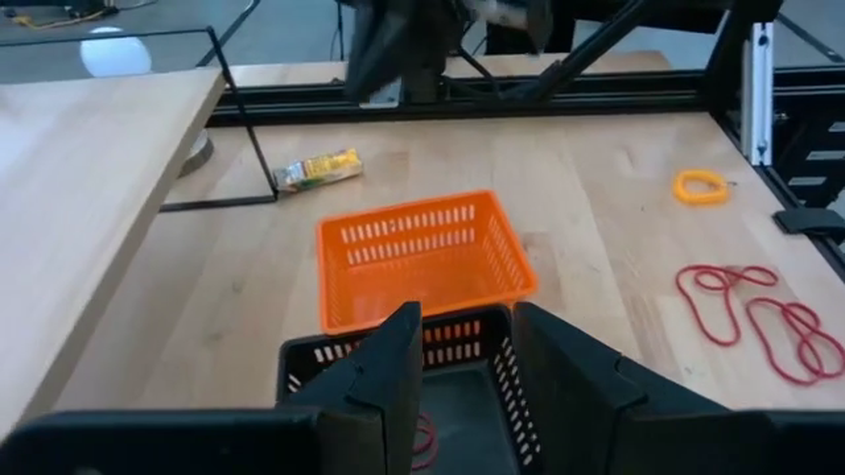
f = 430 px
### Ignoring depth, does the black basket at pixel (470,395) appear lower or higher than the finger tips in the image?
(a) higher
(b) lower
b

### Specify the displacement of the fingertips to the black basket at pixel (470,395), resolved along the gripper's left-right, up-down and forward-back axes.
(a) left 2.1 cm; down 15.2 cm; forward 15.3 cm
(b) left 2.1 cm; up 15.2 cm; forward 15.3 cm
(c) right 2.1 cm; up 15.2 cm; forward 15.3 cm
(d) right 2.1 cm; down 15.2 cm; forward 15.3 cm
d

